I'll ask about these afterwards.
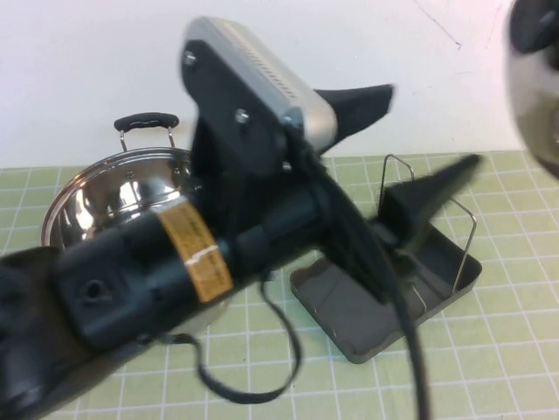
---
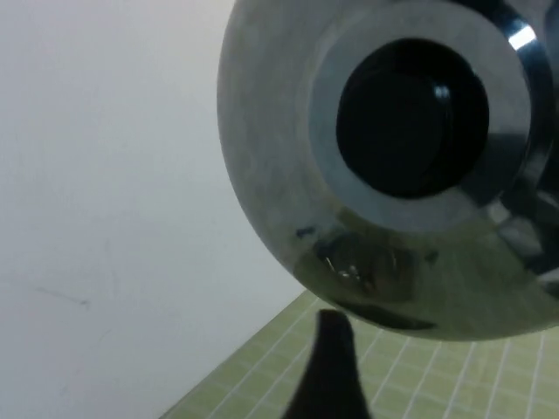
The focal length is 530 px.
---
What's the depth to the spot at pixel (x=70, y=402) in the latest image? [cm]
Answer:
It's roughly 52.5 cm from the lens.
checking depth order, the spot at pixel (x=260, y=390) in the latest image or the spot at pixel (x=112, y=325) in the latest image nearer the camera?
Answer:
The spot at pixel (x=112, y=325) in the latest image is in front.
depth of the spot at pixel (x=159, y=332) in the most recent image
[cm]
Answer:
Depth: 62.3 cm.
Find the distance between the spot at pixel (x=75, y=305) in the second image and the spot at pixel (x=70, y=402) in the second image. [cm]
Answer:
I'd say 9.7 cm.
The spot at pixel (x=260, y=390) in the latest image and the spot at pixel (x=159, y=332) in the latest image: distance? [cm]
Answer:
Somewhere around 19.9 cm.
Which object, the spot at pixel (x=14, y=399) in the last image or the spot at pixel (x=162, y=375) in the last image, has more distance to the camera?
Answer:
The spot at pixel (x=162, y=375) in the last image sits farther back.
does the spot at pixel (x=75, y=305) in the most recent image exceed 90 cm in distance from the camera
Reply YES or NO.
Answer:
NO
